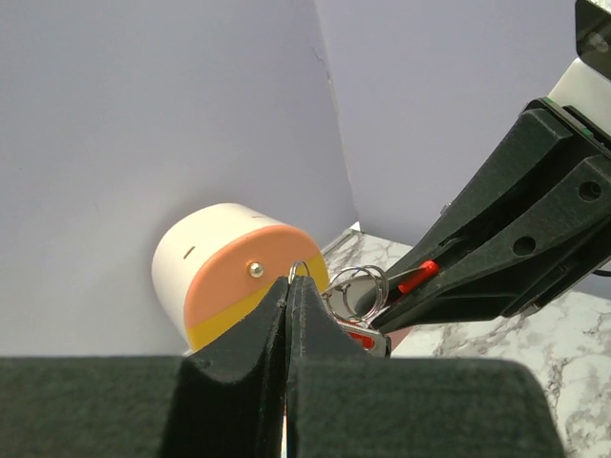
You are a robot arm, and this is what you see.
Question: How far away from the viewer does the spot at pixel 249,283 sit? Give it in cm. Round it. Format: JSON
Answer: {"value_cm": 56}

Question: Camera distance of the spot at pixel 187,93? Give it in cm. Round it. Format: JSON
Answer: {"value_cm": 65}

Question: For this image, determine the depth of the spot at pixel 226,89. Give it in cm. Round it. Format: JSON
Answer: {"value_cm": 70}

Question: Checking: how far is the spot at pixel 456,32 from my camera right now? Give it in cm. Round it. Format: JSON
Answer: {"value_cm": 65}

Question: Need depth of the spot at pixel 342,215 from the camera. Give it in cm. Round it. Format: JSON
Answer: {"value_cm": 100}

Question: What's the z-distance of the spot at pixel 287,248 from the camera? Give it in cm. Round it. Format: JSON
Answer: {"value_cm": 59}

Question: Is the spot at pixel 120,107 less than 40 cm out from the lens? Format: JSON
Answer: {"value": false}

